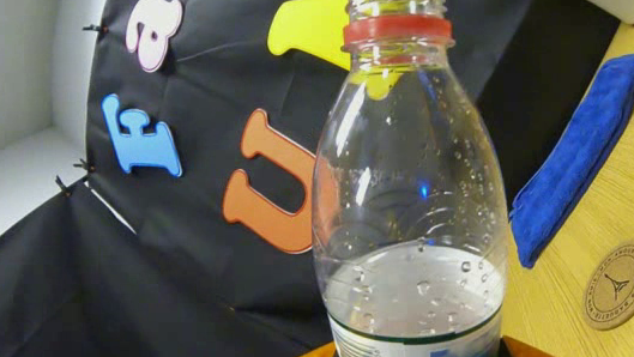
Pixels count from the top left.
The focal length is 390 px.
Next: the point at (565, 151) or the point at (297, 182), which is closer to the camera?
point at (565, 151)
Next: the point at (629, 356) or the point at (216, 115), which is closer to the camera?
point at (629, 356)
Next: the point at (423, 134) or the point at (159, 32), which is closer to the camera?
point at (423, 134)
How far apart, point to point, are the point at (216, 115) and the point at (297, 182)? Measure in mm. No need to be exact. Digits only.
273
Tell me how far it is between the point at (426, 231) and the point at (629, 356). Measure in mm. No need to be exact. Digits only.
258
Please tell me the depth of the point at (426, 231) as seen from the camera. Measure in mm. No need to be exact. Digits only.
91
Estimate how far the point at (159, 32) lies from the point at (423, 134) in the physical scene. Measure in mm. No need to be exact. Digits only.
1017
